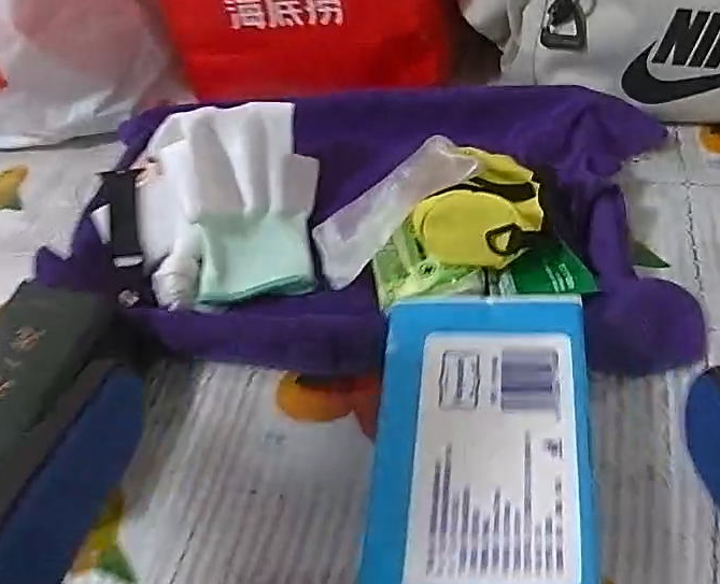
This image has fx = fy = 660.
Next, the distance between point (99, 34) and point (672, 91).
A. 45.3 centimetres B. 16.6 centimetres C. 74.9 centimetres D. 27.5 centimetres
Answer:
A. 45.3 centimetres
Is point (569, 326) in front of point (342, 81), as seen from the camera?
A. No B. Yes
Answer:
B. Yes
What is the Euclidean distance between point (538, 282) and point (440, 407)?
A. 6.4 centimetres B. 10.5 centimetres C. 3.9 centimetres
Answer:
B. 10.5 centimetres
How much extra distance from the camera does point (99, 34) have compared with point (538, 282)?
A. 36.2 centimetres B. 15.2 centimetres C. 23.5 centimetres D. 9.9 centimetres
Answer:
B. 15.2 centimetres
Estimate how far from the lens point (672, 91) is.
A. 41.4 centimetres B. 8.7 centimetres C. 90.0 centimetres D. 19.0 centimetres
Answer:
A. 41.4 centimetres
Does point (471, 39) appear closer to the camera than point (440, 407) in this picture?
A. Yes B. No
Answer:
B. No
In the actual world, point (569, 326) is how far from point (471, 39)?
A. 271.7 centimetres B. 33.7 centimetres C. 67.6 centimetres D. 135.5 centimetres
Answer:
B. 33.7 centimetres
